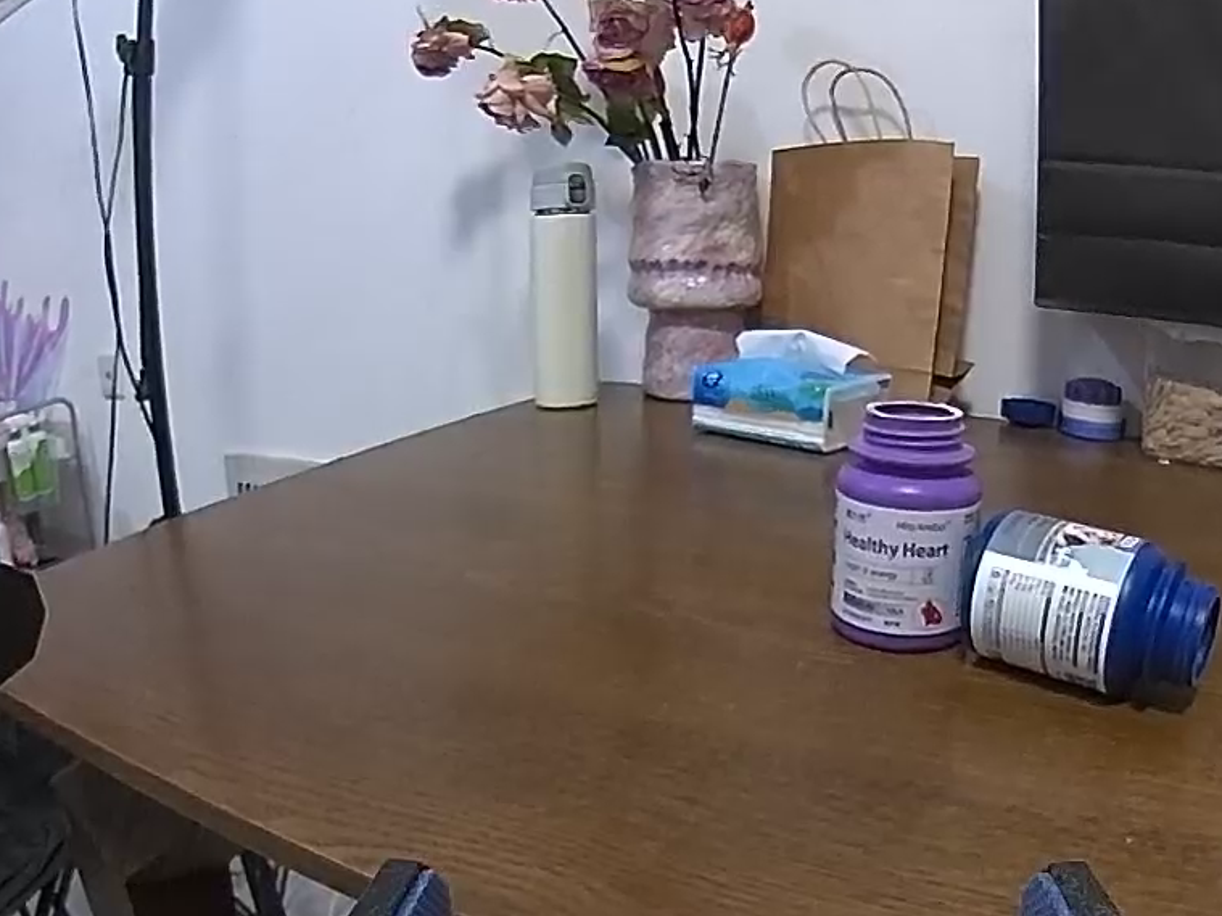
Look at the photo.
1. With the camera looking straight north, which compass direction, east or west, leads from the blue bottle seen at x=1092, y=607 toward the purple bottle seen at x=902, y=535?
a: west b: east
a
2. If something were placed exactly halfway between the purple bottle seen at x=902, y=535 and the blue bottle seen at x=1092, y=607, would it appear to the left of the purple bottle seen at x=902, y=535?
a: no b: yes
a
